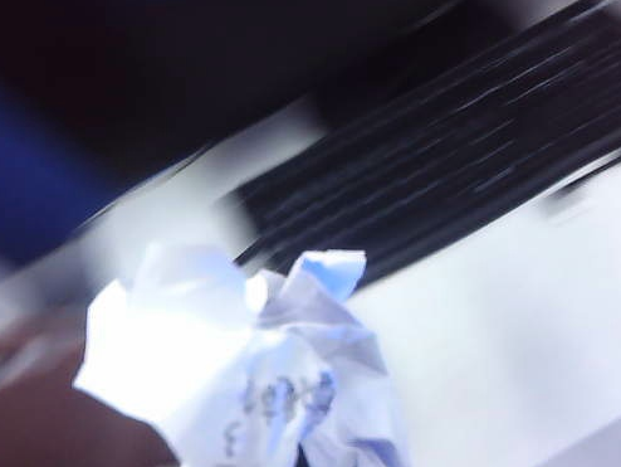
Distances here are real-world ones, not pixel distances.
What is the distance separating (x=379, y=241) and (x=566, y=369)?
182 mm

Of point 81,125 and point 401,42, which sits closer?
point 81,125

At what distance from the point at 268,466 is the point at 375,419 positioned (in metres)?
0.028

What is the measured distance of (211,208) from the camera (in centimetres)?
60.3

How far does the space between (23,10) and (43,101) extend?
68 mm

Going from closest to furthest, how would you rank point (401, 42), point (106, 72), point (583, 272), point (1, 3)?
point (1, 3), point (106, 72), point (583, 272), point (401, 42)

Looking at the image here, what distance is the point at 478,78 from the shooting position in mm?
538

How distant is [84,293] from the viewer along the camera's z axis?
0.655 meters

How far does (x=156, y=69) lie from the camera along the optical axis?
1.275 feet

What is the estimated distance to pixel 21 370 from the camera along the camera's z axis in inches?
12.77

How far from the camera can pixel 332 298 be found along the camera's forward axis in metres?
0.122

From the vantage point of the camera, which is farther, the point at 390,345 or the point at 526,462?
the point at 390,345

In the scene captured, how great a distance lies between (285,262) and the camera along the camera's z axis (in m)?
0.522

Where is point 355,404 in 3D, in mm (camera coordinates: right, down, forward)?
(8, 32, 107)

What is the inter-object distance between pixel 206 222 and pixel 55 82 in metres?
0.251

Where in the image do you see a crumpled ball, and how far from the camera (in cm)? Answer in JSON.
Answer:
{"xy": [245, 380], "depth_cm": 9.4}

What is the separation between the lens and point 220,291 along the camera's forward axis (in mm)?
117

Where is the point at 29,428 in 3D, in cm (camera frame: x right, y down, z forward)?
(-16.8, 11.7, 35.6)
